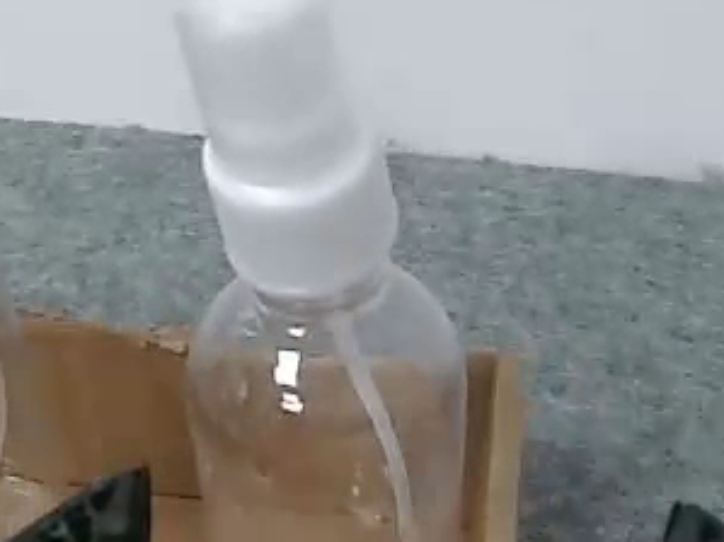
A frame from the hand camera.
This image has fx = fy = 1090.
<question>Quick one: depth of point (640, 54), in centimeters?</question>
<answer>37.4 cm</answer>
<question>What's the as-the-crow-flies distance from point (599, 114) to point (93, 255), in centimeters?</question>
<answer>18.5 cm</answer>
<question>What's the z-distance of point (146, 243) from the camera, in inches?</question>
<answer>15.1 in</answer>
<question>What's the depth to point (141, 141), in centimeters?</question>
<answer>42.5 cm</answer>
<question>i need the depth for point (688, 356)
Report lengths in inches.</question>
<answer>13.1 in</answer>
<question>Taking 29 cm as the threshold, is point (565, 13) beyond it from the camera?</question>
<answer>yes</answer>
